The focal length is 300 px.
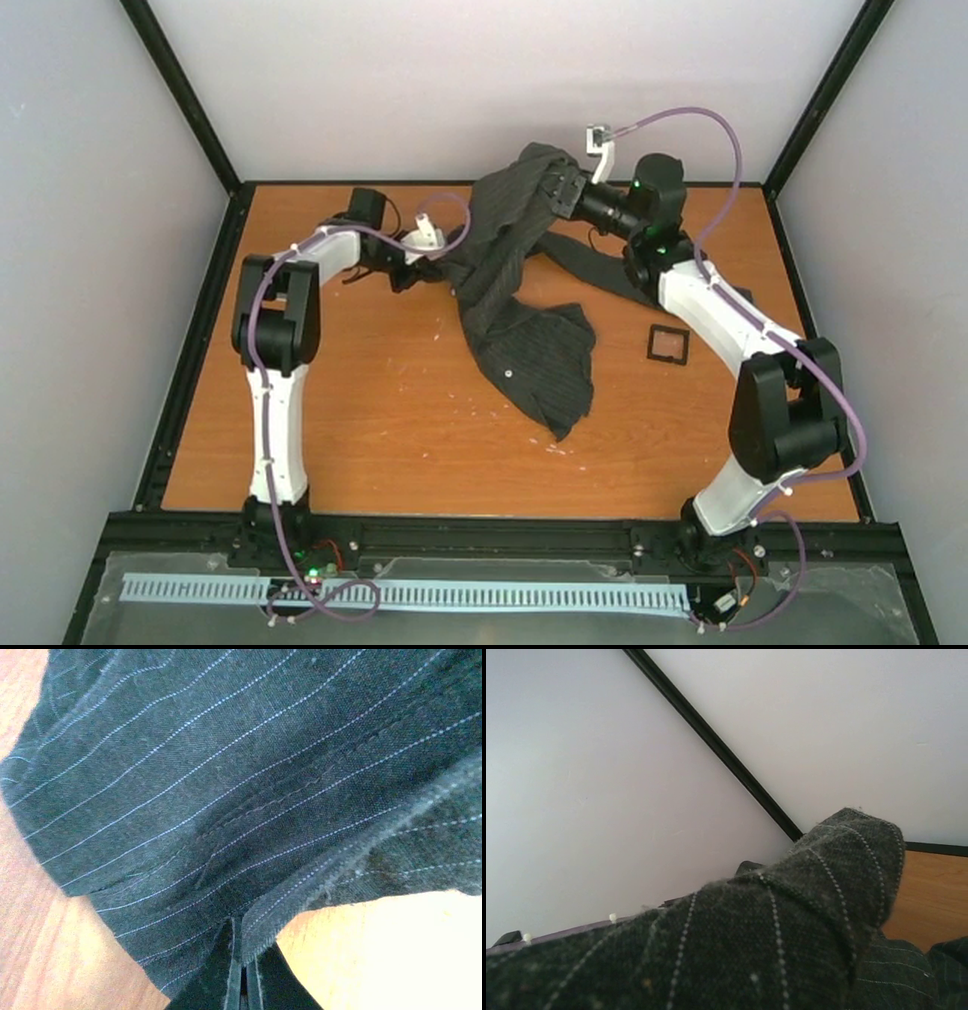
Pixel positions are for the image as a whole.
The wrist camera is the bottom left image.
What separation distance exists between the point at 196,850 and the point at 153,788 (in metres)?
0.030

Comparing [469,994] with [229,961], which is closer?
[229,961]

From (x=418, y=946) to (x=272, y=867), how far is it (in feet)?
0.217

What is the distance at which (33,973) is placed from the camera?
119 millimetres

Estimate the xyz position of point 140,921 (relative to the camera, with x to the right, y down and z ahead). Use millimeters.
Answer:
(-39, 36, 117)

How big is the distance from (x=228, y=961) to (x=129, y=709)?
100 mm

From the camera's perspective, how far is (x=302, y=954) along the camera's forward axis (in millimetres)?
115

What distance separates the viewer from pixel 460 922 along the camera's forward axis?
0.115 metres

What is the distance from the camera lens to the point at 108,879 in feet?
0.405

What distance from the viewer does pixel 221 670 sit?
10.7cm

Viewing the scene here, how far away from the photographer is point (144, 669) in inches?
4.43

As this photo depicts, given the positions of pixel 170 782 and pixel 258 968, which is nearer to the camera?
pixel 258 968

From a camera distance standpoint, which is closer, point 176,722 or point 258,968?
point 258,968

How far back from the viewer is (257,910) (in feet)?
0.290

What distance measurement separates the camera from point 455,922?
0.115 m

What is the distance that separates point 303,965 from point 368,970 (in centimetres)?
2.5

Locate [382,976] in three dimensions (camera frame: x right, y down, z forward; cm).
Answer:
(5.5, 5.6, 11.1)

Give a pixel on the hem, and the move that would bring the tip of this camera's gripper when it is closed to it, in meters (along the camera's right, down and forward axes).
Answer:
(262,929), offset (0.005, -0.008, -0.015)
